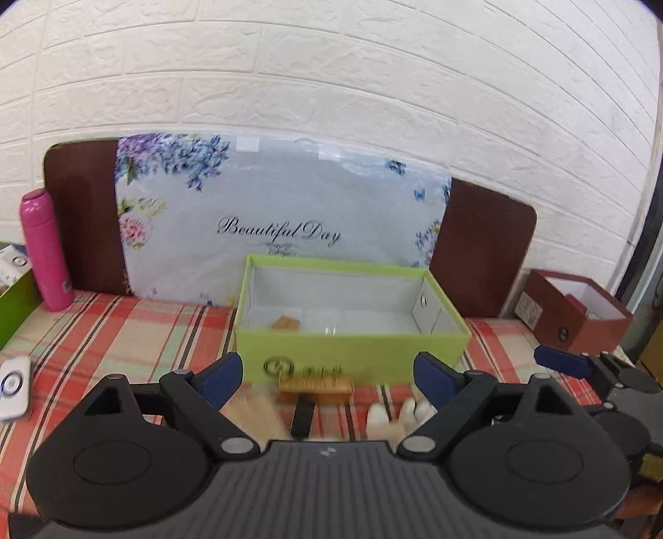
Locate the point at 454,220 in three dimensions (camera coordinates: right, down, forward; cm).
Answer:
(19.8, -9.3, 44.4)

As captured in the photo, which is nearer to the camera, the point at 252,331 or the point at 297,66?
the point at 252,331

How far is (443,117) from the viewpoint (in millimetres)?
382

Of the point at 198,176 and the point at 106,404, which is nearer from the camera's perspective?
the point at 106,404

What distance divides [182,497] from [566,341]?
60.2cm

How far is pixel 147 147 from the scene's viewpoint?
1.090ft

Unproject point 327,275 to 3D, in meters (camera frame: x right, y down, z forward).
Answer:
(0.001, -0.007, 0.454)

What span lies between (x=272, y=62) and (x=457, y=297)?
47.9 cm

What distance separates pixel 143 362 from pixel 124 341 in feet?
0.174

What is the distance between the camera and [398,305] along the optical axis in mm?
500

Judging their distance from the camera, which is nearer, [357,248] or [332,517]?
[332,517]

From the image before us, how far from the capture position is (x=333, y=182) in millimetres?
393

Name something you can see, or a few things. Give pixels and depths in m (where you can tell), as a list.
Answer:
- wooden brush (317, 384): 0.327 m
- green box (352, 353): 0.331 m
- brown box (580, 315): 0.396 m
- pink bottle (46, 249)
- floral panel (282, 216): 0.407 m
- plaid counter (124, 332): 0.361 m

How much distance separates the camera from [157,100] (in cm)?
31.8

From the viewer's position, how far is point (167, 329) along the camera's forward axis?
1.272ft

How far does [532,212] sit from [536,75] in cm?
25.4

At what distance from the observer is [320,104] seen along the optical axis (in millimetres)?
359

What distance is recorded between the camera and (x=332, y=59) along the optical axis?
328 millimetres
